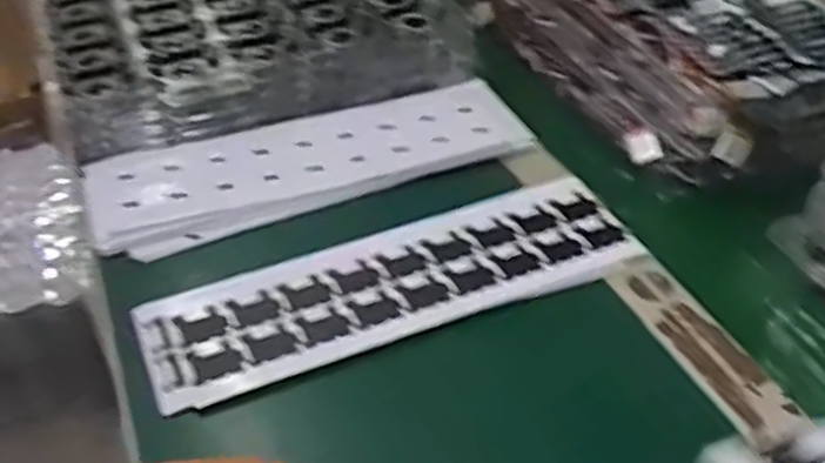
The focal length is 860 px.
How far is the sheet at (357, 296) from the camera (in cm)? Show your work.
Endpoints: (144, 363), (614, 217)
True size ≈ 31.3 cm
Apparent size = √((614 - 144)² + (363 - 217)²) = 492 px
Depth = focal length · true size / apparent size = 860 · 31.3 / 492 = 54.7 cm
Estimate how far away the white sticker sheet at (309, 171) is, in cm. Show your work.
Endpoints: (89, 222), (516, 115)
True size ≈ 33.4 cm
Apparent size = √((516 - 89)² + (222 - 115)²) = 440 px
Depth = focal length · true size / apparent size = 860 · 33.4 / 440 = 65.3 cm
